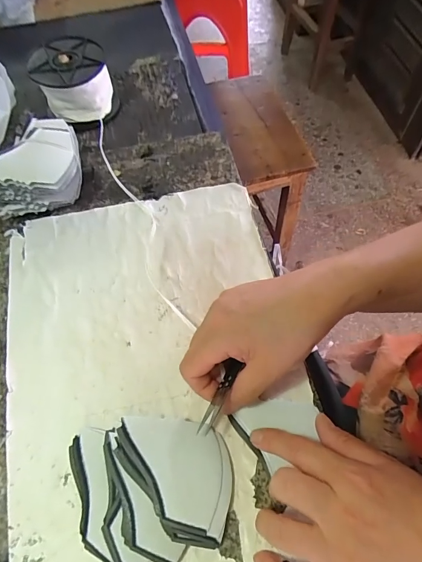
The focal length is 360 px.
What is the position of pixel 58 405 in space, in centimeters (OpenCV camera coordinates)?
(-12.9, 10.7, 29.5)

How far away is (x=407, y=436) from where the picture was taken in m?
0.317

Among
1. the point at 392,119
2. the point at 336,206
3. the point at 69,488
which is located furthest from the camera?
the point at 392,119

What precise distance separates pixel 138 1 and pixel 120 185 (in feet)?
1.489

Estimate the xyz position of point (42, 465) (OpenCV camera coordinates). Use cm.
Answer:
(-13.3, 14.6, 26.9)

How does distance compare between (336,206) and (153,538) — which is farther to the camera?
(336,206)

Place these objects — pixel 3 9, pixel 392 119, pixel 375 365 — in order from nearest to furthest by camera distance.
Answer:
pixel 375 365 < pixel 3 9 < pixel 392 119

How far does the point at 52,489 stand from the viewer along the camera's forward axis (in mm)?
259

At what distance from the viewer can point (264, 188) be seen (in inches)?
32.11

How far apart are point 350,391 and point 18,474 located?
0.342 meters

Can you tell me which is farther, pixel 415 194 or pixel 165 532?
pixel 415 194

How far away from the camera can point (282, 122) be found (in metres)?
0.837

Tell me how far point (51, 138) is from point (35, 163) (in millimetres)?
40

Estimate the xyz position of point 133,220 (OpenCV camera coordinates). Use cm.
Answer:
(-8.3, -6.2, 40.4)

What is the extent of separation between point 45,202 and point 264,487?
1.141 ft

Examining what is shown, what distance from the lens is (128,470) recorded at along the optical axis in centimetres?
24.9

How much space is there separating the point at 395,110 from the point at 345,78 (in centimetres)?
37.5

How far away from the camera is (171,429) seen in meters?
0.265

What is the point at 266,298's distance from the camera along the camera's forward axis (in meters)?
0.254

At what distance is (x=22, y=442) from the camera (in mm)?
279

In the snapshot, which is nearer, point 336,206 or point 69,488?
point 69,488

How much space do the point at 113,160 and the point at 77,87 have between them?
8.7cm

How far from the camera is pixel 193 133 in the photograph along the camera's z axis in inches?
18.65
